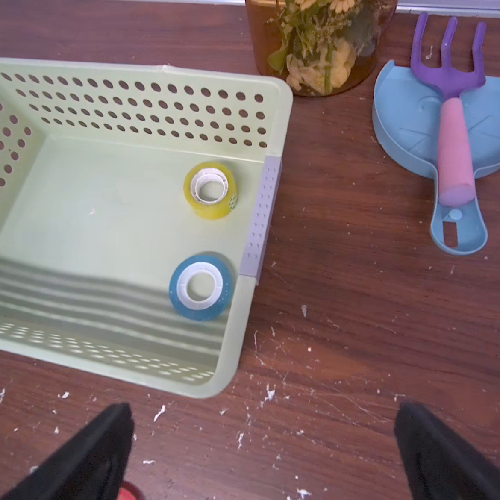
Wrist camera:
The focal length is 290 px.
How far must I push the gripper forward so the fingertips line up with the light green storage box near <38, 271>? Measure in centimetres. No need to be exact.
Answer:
Roughly 19 centimetres
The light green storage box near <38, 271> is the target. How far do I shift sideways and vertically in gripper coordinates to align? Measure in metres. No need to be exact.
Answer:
0.22 metres to the left; 0.05 metres down
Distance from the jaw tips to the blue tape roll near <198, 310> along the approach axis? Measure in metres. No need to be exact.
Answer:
Roughly 0.14 metres
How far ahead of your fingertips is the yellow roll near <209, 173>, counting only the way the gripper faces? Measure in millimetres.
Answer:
Roughly 222 millimetres
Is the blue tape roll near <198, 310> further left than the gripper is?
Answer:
Yes
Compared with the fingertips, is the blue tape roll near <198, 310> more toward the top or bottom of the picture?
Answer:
Top
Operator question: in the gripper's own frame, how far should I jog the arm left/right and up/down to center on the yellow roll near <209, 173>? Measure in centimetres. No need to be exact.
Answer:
5 centimetres to the left; 3 centimetres up
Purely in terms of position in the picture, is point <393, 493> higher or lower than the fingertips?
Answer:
Lower
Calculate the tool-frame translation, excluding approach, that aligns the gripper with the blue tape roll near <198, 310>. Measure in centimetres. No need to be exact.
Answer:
5 centimetres to the left; 6 centimetres down
